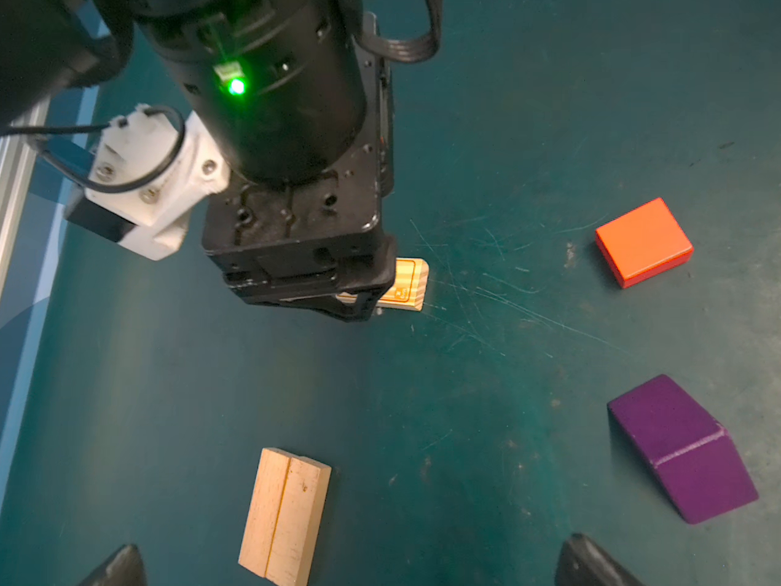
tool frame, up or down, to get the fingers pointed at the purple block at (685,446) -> Down.
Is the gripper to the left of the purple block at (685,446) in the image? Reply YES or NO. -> YES.
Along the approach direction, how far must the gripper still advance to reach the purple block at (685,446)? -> 68 mm.
